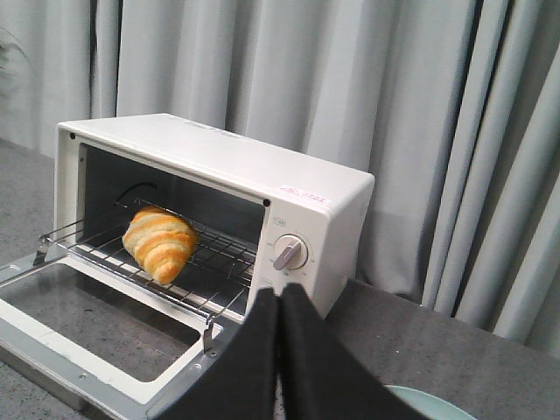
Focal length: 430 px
Prompt: how far is it the surface at (390, 65) to the oven at (325, 211)
Response: 15.0 in

Prompt: Let me know the depth of the surface at (383, 39).
Response: 26.3 in

Prompt: I'm trying to figure out if the oven at (325, 211) or the surface at (202, 396) is closer to the camera. Which?
Response: The surface at (202, 396)

Prompt: Tell me how far into the scene the surface at (468, 390) sits, measured from the camera.
Response: 20.5 in

Prompt: What's the z-distance of the surface at (352, 251) from the camera?
Response: 22.9 in

Prompt: Please determine how far apart the surface at (383, 39) and the surface at (392, 104) are.
Response: 3.9 in

Prompt: Range to the surface at (392, 104)?
Response: 27.4 in

